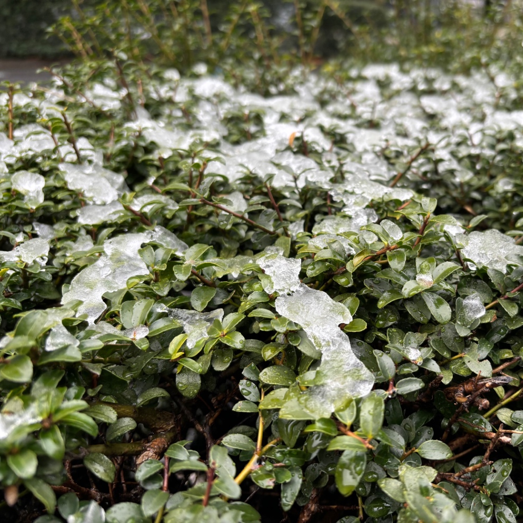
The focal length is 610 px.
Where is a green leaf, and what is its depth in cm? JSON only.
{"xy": [350, 470], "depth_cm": 32.2}
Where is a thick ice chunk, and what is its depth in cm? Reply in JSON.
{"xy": [331, 347], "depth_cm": 37.1}
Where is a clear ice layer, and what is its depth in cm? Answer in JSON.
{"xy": [492, 249], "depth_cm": 45.7}
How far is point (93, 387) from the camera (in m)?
0.37
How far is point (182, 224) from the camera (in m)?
0.51
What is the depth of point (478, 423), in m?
0.39
